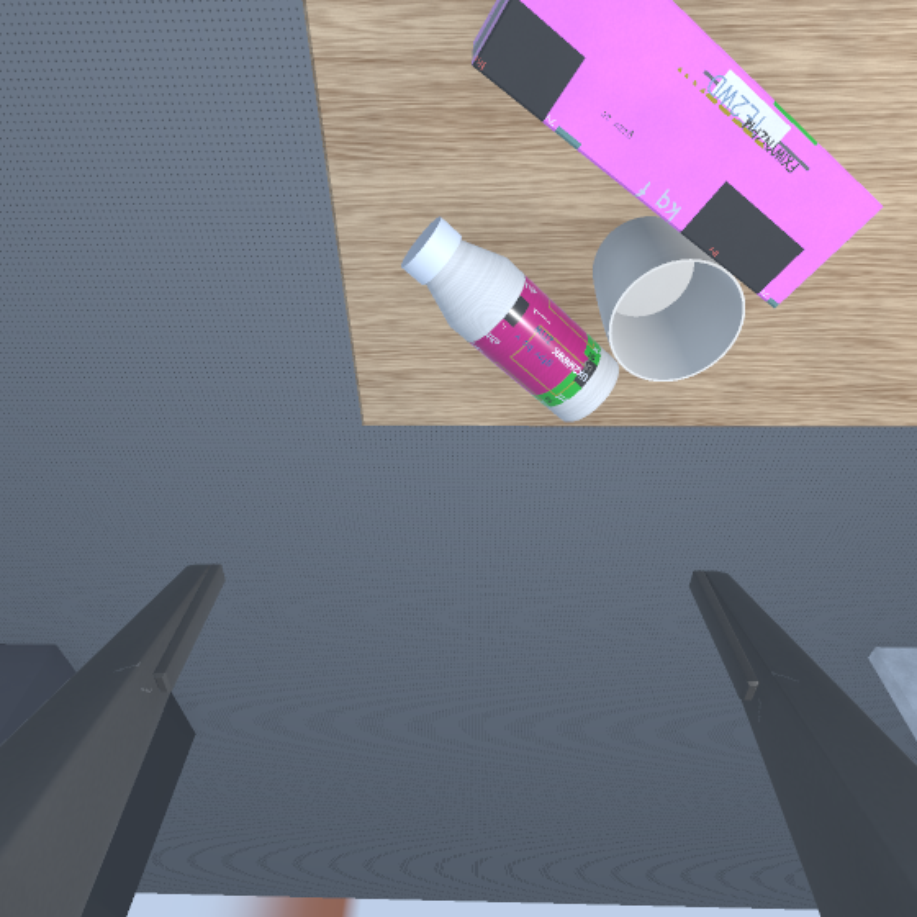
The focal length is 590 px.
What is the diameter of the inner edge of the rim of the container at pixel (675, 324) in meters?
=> 0.06 m
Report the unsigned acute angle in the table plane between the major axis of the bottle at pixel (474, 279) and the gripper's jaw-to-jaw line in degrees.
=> 41 degrees
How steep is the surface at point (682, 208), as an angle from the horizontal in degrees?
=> 0 degrees
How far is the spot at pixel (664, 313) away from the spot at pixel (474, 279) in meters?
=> 0.11 m
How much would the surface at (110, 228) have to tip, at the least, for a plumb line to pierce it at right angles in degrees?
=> 0 degrees
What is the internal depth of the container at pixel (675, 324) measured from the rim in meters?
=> 0.06 m
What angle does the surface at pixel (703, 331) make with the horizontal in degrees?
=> 88 degrees
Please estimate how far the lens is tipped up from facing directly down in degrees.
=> 38 degrees
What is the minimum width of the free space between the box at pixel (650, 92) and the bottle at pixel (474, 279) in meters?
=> 0.06 m
